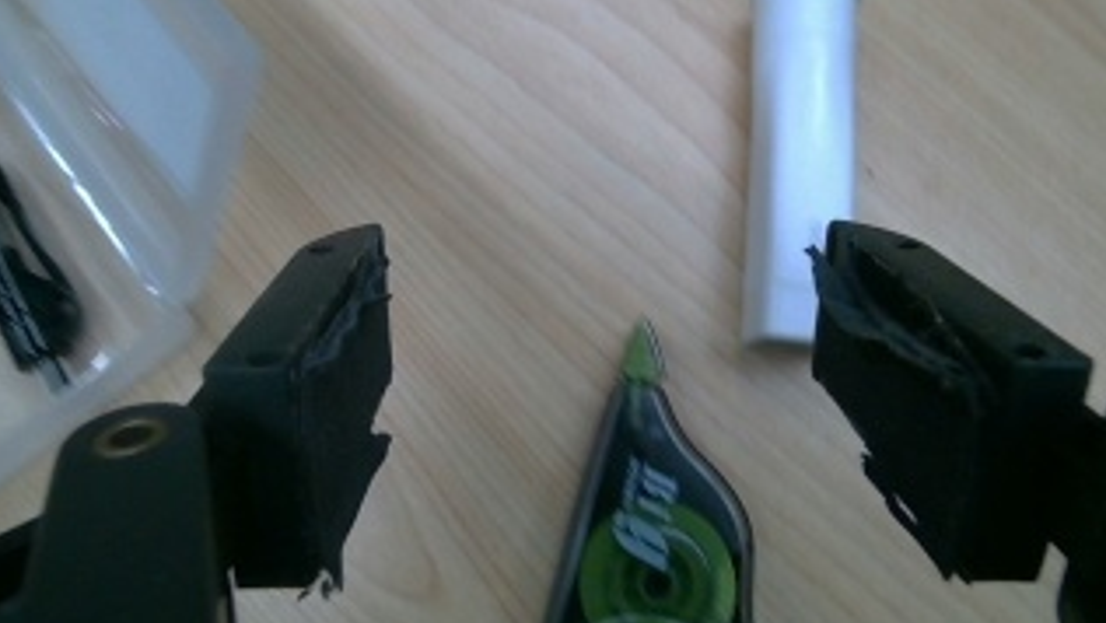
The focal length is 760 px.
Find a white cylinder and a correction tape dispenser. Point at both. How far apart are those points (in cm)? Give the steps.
White cylinder: pixel (799, 141), depth ≈ 16.8 cm
Correction tape dispenser: pixel (652, 526), depth ≈ 15.1 cm
Offset across the image ≈ 8.6 cm
Depth offset = 16.8 − 15.1 = 1.7 cm
Straight-line distance = √(offset across the image² + depth offset²) = √(8.6² + 1.7²) = 8.8 cm
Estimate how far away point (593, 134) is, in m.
0.190
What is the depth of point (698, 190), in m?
0.187
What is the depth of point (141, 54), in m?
0.191
